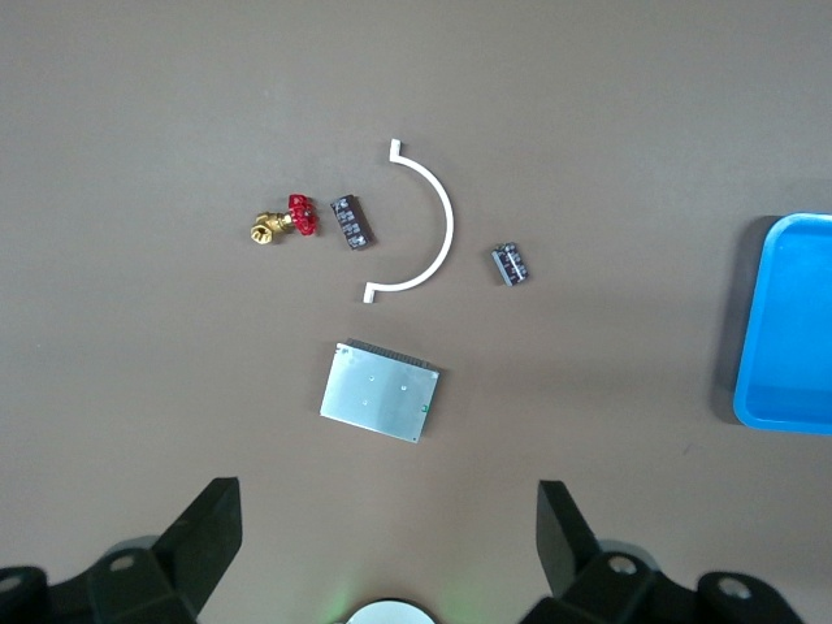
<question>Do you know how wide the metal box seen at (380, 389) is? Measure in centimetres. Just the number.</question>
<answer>12.8</answer>
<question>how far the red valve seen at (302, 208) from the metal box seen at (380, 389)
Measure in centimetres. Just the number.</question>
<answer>23.8</answer>
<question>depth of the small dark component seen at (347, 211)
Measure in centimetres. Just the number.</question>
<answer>60.5</answer>
